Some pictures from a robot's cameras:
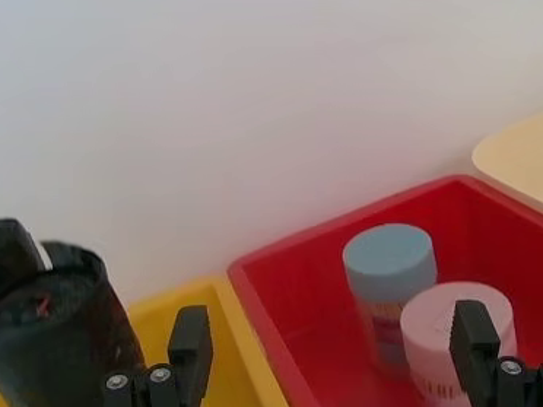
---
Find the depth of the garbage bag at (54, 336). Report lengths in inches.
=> 6.5 in.
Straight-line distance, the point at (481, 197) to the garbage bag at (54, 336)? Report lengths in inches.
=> 11.3 in.
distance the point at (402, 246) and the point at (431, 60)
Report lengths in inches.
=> 6.6 in.
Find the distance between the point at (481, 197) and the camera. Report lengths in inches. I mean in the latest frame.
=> 14.5 in.
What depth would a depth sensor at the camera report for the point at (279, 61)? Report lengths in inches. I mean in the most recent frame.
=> 14.8 in.
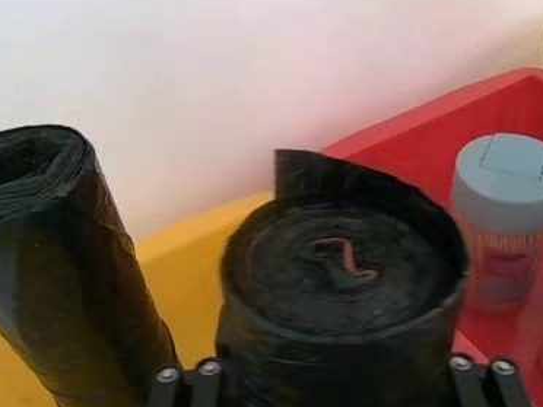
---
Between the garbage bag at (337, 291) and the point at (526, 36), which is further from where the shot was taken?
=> The point at (526, 36).
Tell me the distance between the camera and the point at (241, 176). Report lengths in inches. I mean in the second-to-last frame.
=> 15.4 in.
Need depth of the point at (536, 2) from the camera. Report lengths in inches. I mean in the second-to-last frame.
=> 16.5 in.
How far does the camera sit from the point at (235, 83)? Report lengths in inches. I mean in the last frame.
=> 11.4 in.
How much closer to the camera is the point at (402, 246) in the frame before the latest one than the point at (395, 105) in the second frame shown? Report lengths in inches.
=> 2.1 in.
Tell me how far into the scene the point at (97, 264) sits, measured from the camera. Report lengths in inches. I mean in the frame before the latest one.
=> 7.6 in.
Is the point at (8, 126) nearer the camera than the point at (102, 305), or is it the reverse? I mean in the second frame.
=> The point at (102, 305).
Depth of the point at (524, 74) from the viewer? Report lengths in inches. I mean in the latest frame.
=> 13.2 in.
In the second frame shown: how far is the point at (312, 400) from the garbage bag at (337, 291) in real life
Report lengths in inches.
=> 0.9 in.
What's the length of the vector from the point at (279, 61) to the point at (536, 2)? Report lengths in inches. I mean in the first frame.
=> 8.0 in.
